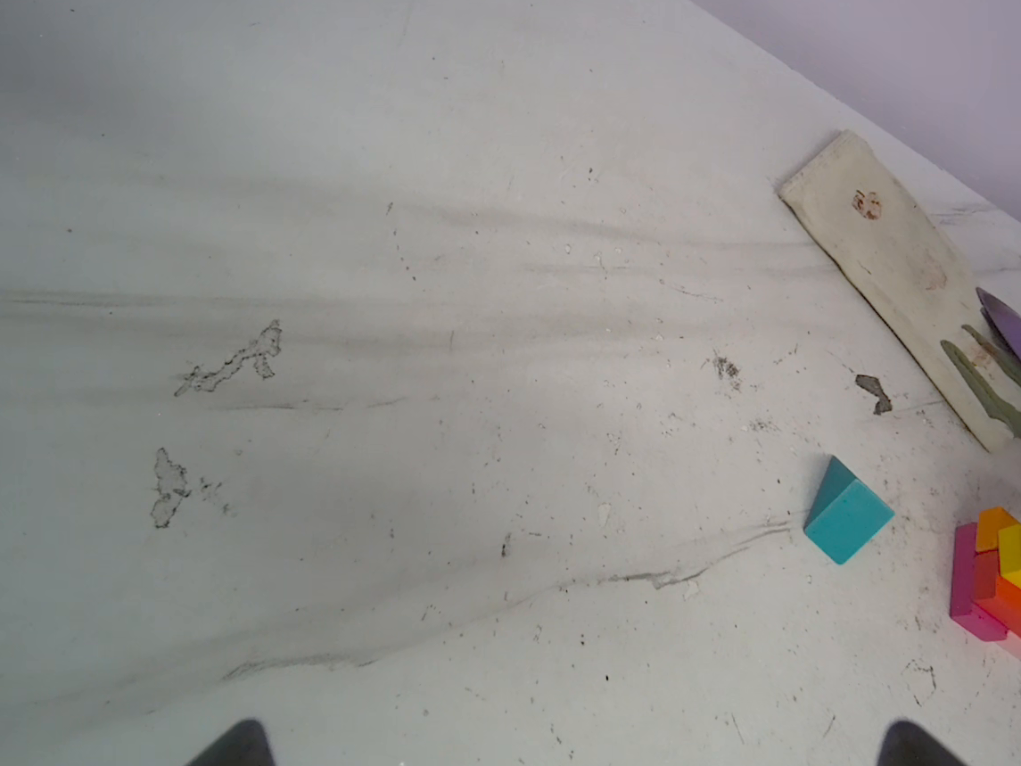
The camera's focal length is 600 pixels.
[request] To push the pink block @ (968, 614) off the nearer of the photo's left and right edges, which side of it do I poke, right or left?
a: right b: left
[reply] b
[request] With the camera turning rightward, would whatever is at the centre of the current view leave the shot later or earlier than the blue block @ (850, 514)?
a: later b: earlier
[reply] b
